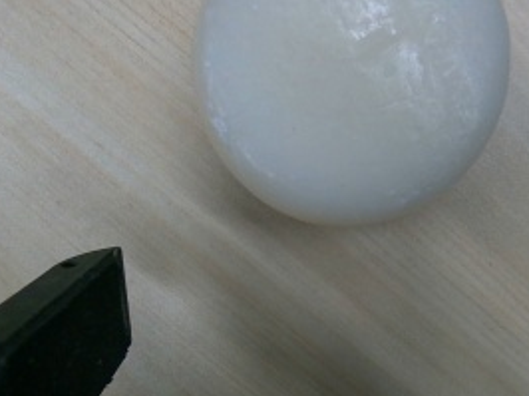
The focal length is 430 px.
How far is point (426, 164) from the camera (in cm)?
8.6
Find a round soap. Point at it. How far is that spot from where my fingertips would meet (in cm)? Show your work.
Where the fingertips would meet: pixel (333, 259), depth ≈ 11.2 cm
Round soap: pixel (354, 82), depth ≈ 8.3 cm
Forward = object depth - fingertip depth = 8.3 - 11.2 = -2.9 cm
Right of the fingertips ≈ 0.2 cm
Down from the fingertips ≈ -3.6 cm
Straight-line distance = sqrt(forward^2 + right^2 + down^2) = sqrt((-2.9)^2 + 0.2^2 + (-3.6)^2) = 4.6 cm
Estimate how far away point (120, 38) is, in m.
0.115
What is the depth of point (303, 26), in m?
0.081
